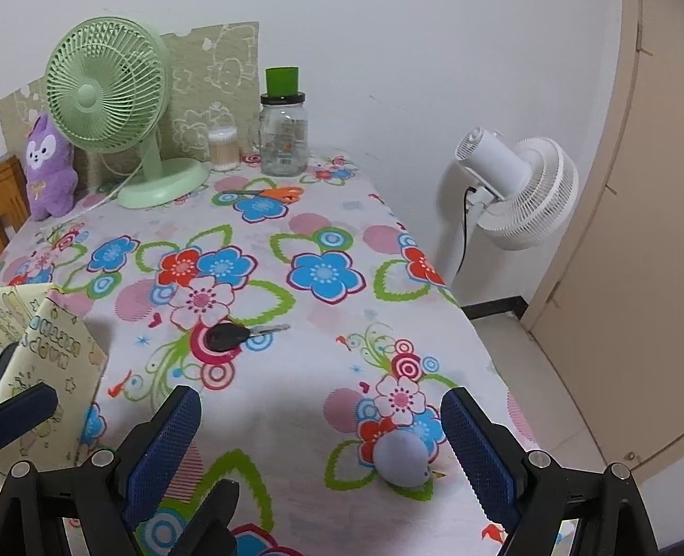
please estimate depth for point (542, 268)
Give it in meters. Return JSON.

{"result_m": 1.141}

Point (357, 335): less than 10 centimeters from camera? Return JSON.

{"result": false}

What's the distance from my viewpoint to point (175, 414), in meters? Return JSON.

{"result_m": 0.085}

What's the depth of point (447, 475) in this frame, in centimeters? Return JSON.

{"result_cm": 19.1}

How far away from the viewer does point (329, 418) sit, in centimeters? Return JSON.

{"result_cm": 22.2}

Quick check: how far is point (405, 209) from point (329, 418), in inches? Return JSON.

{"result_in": 26.9}

